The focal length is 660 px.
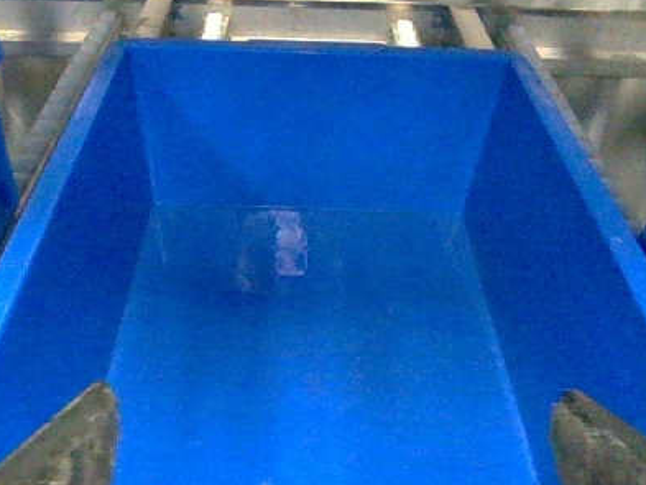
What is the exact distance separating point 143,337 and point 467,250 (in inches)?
12.18

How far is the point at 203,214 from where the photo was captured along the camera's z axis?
662 mm

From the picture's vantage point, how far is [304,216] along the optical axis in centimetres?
66.8

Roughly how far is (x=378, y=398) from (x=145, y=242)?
269 millimetres

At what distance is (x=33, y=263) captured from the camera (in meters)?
0.36

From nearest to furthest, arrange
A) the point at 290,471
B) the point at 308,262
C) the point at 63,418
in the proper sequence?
the point at 63,418 < the point at 290,471 < the point at 308,262

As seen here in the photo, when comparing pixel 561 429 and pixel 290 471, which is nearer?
pixel 561 429

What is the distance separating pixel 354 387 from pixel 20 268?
0.863 feet

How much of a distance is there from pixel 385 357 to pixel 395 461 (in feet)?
0.32

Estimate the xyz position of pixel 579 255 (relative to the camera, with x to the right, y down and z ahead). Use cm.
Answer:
(16.1, 0.9, 42.7)

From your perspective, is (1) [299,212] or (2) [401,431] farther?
(1) [299,212]

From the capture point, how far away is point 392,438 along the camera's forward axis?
1.529ft

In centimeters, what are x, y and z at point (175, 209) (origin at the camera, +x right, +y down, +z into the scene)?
(-15.3, -3.4, 66.8)

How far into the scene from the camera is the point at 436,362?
52.4 centimetres

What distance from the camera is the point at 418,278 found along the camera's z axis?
0.60 meters

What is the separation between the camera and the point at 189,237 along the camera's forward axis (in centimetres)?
63.1

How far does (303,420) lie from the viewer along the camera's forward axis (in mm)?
473

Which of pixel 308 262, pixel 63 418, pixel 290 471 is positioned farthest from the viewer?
pixel 308 262

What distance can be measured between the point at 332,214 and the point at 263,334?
7.12 inches

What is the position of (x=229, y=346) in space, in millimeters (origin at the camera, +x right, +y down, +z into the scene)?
(-76, 84, 524)

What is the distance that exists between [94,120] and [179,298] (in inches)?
6.54

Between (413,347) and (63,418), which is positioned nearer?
(63,418)

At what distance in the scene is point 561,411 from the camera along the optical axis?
0.10 m
